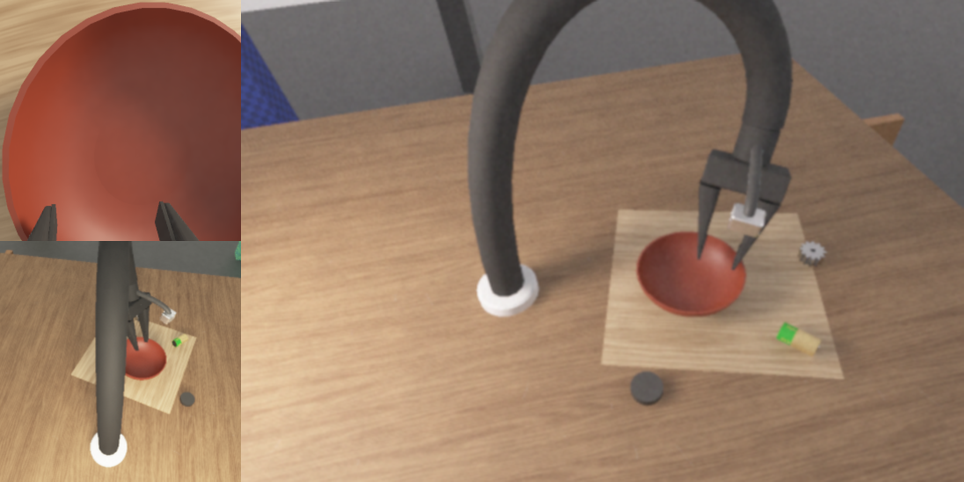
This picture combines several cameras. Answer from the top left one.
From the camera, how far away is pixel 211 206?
18.0 cm

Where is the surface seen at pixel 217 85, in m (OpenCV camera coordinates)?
(0.060, -0.022, 0.174)

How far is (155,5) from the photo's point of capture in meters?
0.133

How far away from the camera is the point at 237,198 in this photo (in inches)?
6.89

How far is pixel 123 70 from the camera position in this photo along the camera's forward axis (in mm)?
165

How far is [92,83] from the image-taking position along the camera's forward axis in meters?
0.160

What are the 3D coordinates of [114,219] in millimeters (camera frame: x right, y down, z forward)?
(-3, 60, 171)

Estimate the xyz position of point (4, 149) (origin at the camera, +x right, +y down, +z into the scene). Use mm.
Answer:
(-49, 12, 116)

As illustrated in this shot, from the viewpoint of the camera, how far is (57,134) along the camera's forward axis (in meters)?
0.154

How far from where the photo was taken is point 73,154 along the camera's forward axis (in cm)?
16.4

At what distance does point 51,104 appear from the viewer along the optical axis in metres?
0.146

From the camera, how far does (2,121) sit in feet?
0.516
